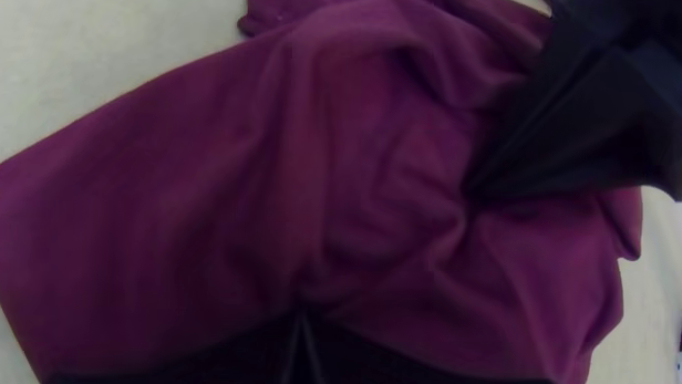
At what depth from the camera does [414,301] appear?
116 millimetres

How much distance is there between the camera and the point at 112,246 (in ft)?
0.30

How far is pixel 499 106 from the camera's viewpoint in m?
0.14

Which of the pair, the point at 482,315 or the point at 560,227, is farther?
the point at 560,227

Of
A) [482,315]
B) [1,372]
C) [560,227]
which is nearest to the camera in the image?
[1,372]

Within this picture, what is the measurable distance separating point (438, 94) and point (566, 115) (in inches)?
2.03

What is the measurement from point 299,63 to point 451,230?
7.2 cm

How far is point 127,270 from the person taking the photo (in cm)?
9.1

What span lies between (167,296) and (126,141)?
0.157ft

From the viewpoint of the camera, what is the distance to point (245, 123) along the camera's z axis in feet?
0.36

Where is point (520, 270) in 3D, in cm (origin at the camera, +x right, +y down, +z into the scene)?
(6.5, 2.7, 12.4)

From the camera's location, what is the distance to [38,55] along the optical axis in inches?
4.06

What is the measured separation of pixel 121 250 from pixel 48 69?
78mm

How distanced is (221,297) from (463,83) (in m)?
0.12

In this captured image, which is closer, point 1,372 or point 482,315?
point 1,372

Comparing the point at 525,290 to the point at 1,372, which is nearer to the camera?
the point at 1,372

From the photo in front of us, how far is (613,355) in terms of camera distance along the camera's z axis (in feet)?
0.67

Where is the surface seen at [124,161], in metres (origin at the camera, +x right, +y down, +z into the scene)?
(-0.063, -0.010, 0.099)

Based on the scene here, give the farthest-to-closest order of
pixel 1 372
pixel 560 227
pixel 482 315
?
pixel 560 227 → pixel 482 315 → pixel 1 372

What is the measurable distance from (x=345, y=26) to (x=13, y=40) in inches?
5.09

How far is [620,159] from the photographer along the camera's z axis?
10.6 centimetres

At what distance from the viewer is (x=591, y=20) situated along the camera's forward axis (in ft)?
0.31

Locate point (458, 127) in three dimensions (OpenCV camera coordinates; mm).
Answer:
(45, -25, 139)
